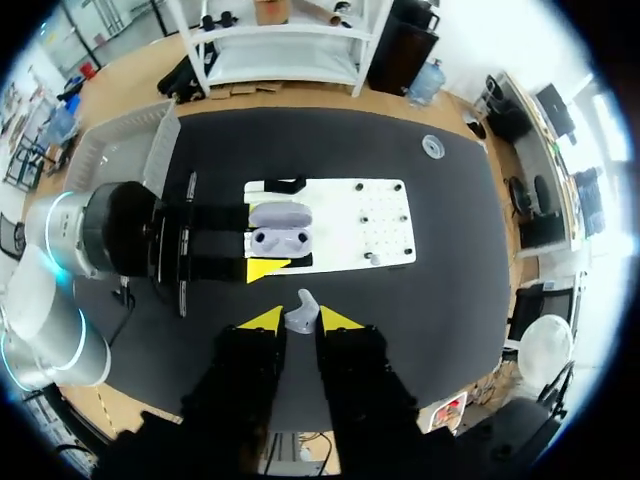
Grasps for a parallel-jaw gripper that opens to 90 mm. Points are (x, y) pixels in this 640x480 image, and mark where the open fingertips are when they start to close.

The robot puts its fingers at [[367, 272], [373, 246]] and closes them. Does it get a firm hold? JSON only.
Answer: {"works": true}

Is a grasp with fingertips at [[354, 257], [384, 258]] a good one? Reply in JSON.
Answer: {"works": true}

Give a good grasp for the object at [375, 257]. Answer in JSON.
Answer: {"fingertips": [[364, 274], [376, 245]]}

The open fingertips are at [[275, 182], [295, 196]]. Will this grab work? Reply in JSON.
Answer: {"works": false, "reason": "finger_hits_object"}

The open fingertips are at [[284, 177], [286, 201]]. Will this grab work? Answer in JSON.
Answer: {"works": true}

